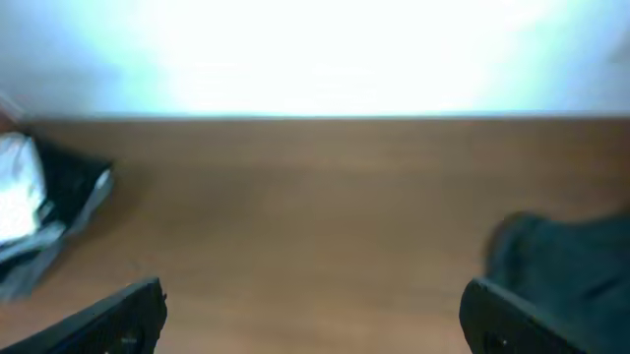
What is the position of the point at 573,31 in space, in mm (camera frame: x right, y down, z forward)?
(420, -232, 508)

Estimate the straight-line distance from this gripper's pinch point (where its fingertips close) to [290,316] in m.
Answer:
0.428

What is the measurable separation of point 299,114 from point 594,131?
585 millimetres

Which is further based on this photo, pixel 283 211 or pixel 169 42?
pixel 169 42

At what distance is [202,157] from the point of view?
701 mm

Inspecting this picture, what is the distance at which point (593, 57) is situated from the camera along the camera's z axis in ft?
1.759

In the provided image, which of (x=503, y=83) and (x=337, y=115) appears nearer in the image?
(x=503, y=83)

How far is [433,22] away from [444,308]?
45.6 centimetres

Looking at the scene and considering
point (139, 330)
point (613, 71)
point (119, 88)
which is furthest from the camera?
point (119, 88)

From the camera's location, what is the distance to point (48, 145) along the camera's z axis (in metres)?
0.664

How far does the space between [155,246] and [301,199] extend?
0.933 feet

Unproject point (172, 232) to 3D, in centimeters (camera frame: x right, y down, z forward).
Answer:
(-26.3, 10.7, 60.0)

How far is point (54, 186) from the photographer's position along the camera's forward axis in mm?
587

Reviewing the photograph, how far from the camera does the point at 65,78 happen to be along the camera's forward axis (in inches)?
30.91

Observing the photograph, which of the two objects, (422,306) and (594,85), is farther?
(594,85)

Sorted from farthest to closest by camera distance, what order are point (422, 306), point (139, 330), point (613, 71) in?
point (613, 71) → point (422, 306) → point (139, 330)

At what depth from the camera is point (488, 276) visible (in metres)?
0.475

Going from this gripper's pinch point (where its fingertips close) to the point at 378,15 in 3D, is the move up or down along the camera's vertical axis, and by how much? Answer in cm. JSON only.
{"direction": "up", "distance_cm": 30.6}

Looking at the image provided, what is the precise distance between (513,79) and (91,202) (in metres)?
0.850

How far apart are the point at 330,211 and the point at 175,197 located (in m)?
0.319

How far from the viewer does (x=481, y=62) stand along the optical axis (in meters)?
0.574

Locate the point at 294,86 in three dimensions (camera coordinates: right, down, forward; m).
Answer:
(-0.038, -0.194, 0.690)

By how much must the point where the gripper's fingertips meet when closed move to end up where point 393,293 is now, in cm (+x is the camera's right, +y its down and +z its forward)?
(12.3, 14.3, 38.6)

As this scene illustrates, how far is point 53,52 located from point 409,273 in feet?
2.917

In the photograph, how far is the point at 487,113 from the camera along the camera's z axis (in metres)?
0.658

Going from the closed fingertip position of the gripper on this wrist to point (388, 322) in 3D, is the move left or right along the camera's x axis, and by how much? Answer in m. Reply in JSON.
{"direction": "right", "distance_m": 0.110}

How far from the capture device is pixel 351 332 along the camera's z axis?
18.02 inches
